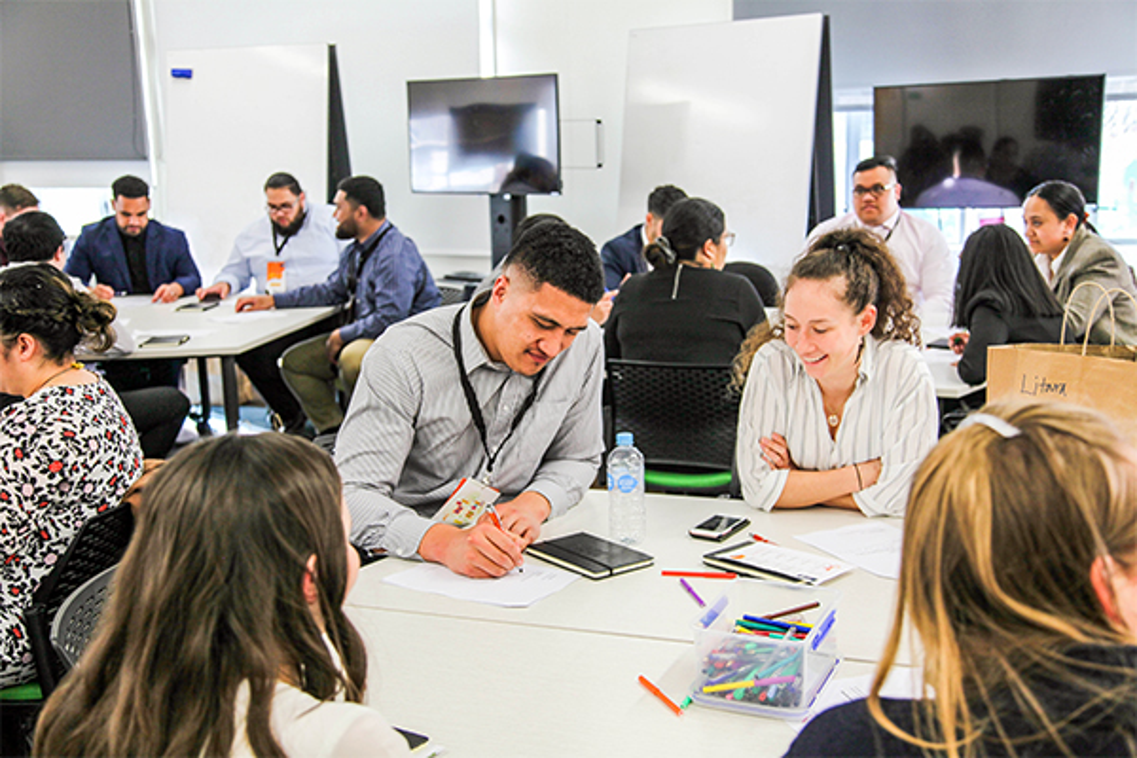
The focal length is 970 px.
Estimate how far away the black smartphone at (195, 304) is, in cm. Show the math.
Edges: (174, 309), (220, 301)
True size across the view ≈ 25.4 cm
Size in the image = √((220 − 174)² + (309 − 301)²) = 47 px
Depth = focal length × true size / size in the image = 970 × 25.4 / 47 = 524.2 cm
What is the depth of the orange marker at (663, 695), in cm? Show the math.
Edges: (638, 676), (682, 713)
True size across the view ≈ 8.6 cm
Size in the image = √((682 − 638)² + (713 − 676)²) = 57 px
Depth = focal length × true size / size in the image = 970 × 8.6 / 57 = 146.4 cm
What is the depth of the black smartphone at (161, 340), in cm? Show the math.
Edges: (141, 341), (190, 339)
True size across the view ≈ 22.0 cm
Size in the image = √((190 − 141)² + (341 − 339)²) = 49 px
Depth = focal length × true size / size in the image = 970 × 22.0 / 49 = 435.5 cm
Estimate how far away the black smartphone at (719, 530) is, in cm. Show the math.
Edges: (688, 534), (750, 522)
True size across the view ≈ 13.7 cm
Size in the image = √((750 − 688)² + (534 − 522)²) = 63 px
Depth = focal length × true size / size in the image = 970 × 13.7 / 63 = 210.9 cm
